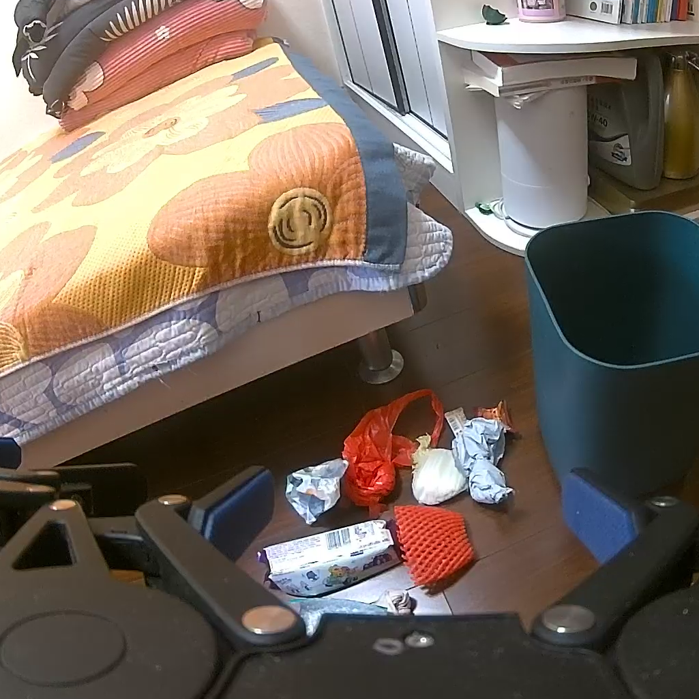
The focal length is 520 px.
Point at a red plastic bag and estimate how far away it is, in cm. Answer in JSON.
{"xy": [372, 451], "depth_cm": 57.8}
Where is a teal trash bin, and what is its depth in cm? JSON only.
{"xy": [645, 316], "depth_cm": 54.8}
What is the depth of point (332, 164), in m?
0.45
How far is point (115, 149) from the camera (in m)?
0.68
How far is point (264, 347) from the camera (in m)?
0.53
